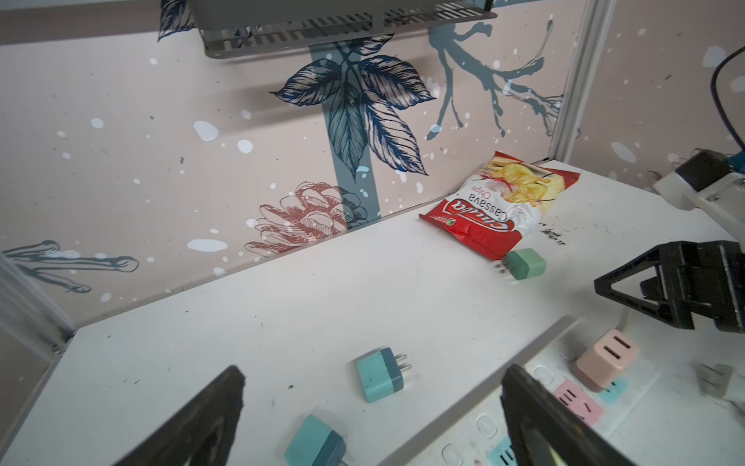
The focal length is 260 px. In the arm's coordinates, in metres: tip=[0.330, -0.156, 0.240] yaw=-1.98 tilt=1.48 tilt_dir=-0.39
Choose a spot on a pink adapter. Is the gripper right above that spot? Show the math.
Pink adapter: pixel (606, 359)
Spot straight below the gripper: below the picture
Offset right in the picture ≈ 0.200 m
Offset up in the picture ≈ 0.088 m
Picture right, in the arm's axes = (cos(yaw), sin(yaw)) = (cos(-1.98), sin(-1.98)) = (-0.398, -0.917)
Picture up, in the arm's axes = (-sin(yaw), cos(yaw)) = (0.917, -0.398)
Move = offset right · picture right + offset up · picture up = 0.200 · (-0.398, -0.917) + 0.088 · (0.917, -0.398) = (0.001, -0.218) m
New position = tip + move = (0.330, -0.156) + (0.001, -0.218) = (0.331, -0.374) m
Length of the move = √(0.001² + (-0.218)²) = 0.218 m
Lined up (within 0.02 m)? 0.218 ≥ 0.02, so no
